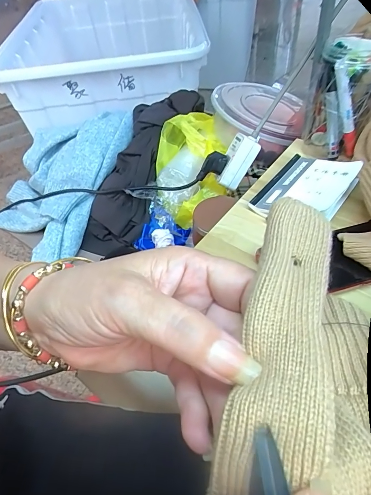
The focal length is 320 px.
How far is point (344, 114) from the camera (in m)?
0.433
